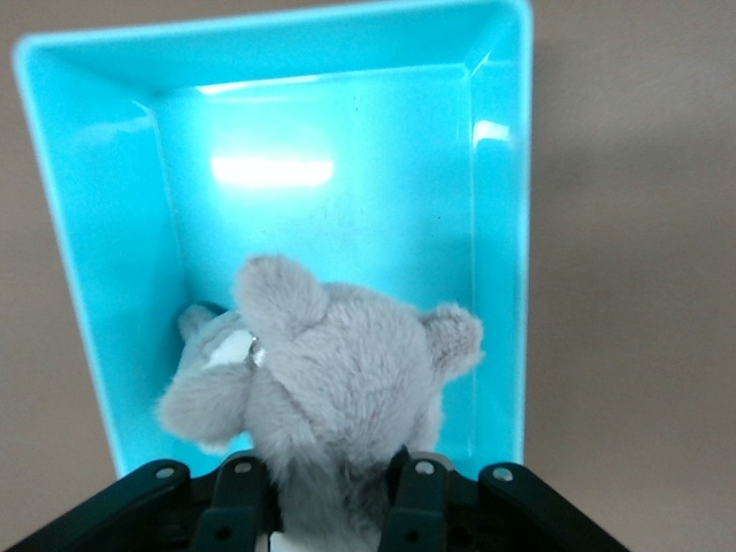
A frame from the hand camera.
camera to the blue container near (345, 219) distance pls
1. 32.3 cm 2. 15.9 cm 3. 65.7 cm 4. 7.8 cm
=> 1
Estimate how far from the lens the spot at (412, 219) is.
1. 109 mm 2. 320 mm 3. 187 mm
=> 2
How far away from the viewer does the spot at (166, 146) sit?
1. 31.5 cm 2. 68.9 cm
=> 1
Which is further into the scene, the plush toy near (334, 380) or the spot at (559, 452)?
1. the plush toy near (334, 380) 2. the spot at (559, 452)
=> 2
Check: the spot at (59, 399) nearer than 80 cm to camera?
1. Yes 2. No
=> 1
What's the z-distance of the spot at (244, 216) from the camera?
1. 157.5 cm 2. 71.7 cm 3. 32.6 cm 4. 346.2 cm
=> 3
